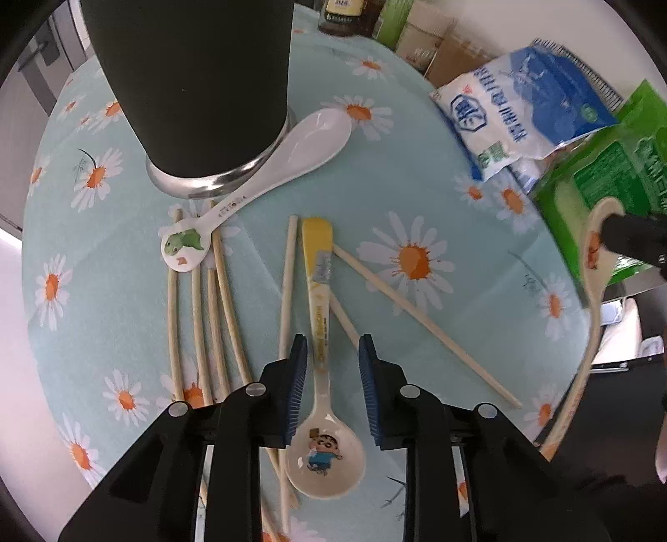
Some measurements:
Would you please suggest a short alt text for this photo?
Robot gripper over spoons on a floral tablecloth
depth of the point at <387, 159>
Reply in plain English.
That's 17.2 centimetres.
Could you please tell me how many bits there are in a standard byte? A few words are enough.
Eight bits
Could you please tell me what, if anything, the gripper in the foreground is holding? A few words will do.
Nothing; its jaws are open
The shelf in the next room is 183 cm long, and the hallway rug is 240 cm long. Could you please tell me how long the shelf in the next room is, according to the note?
The shelf in the next room is 183 cm long.
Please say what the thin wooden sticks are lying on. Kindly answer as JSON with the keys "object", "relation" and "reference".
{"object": "thin wooden sticks", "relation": "on", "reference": "flowered tablecloth"}
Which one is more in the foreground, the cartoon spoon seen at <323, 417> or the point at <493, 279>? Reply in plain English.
Pretty sure it's the cartoon spoon seen at <323, 417>.
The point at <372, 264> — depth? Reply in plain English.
15.1 centimetres from the camera.
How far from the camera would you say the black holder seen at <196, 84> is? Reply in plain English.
Roughly 7.4 centimetres.
